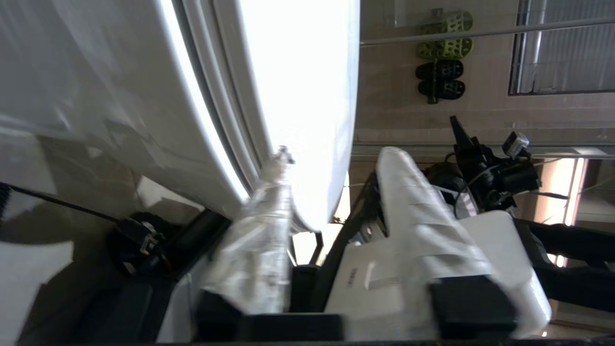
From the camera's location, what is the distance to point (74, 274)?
0.527 meters

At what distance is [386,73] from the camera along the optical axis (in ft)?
5.071

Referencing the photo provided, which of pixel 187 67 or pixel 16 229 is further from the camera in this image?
pixel 16 229

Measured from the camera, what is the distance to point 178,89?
0.190 meters

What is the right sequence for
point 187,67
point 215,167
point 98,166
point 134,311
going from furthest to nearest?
1. point 98,166
2. point 134,311
3. point 215,167
4. point 187,67

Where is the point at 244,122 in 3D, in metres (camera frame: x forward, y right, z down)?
(0.207, -0.043, -0.037)

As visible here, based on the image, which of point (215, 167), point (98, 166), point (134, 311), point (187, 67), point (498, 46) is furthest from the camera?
point (498, 46)

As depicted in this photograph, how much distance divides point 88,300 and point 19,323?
10.3 cm

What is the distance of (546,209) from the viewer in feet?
4.486

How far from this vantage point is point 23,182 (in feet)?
1.480

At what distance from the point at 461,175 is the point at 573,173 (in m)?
1.051

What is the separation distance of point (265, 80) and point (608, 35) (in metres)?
1.719

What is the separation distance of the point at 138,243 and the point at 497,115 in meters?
1.520

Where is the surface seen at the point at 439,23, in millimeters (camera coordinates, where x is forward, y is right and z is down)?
(1402, 597, -705)

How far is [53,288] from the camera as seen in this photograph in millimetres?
498

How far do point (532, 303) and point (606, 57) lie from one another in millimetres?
1542

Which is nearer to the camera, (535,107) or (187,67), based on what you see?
(187,67)

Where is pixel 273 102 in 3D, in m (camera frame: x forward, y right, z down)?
(0.212, -0.024, -0.052)

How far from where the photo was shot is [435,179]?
66.7 centimetres

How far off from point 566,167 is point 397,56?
2.934 feet

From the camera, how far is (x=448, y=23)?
138.6 cm

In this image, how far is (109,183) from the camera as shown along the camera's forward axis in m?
0.576
